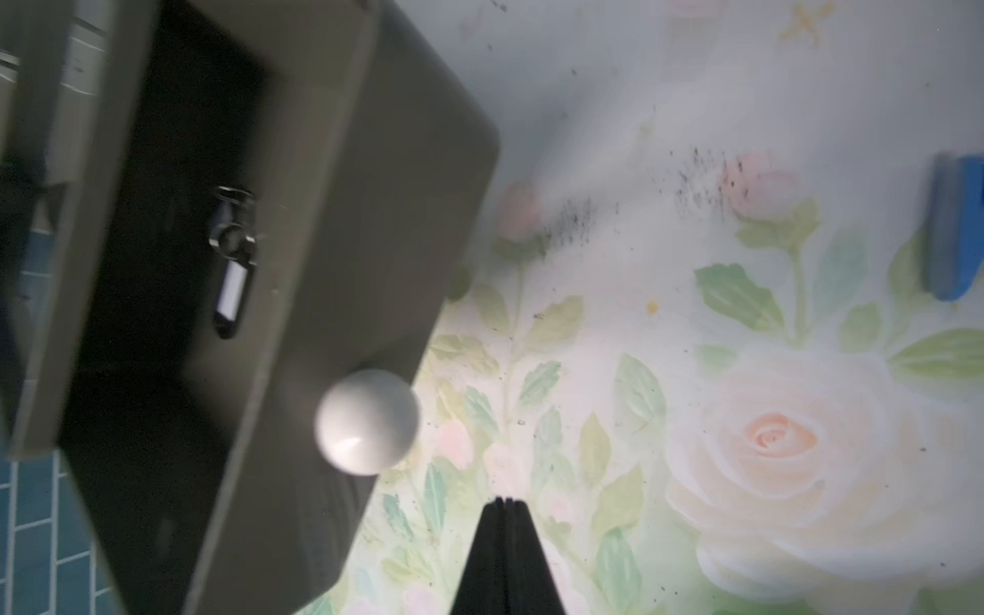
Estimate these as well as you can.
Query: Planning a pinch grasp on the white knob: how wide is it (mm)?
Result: 29 mm
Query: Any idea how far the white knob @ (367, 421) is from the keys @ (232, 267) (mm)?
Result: 131 mm
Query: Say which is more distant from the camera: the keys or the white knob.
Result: the keys
